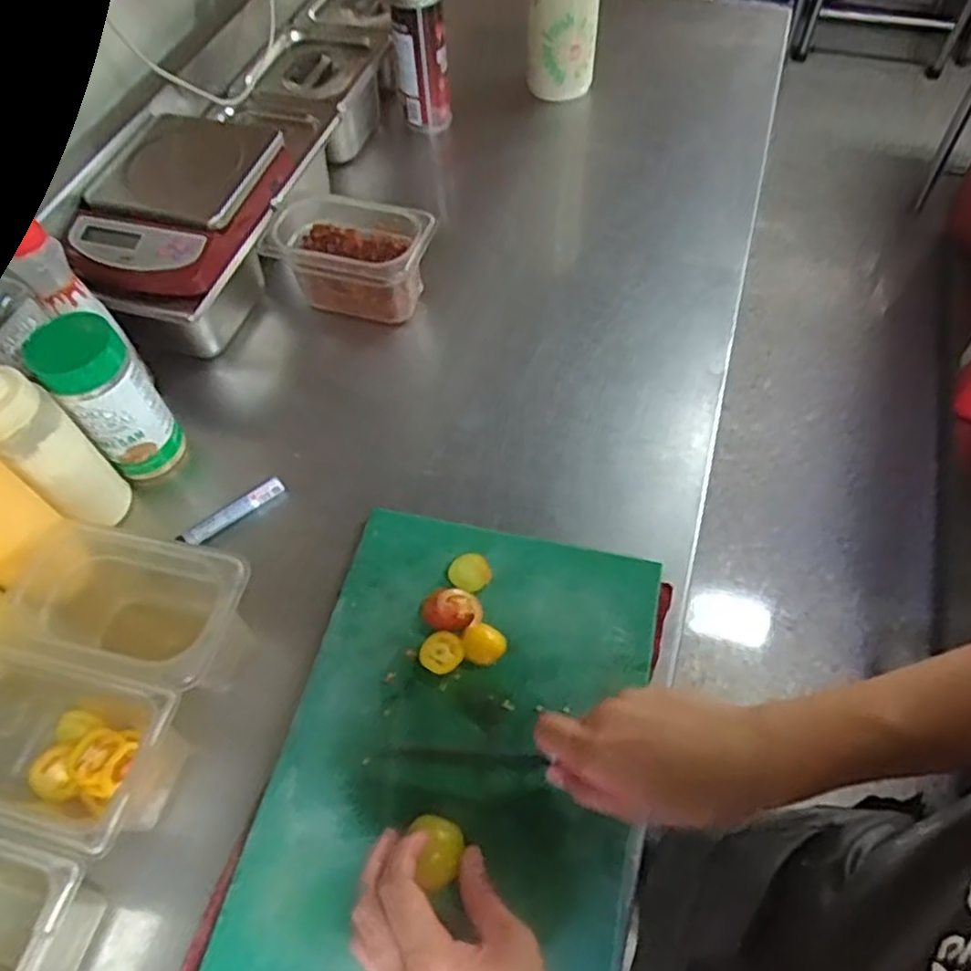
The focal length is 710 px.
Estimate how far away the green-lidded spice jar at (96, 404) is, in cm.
64.6
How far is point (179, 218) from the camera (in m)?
0.71
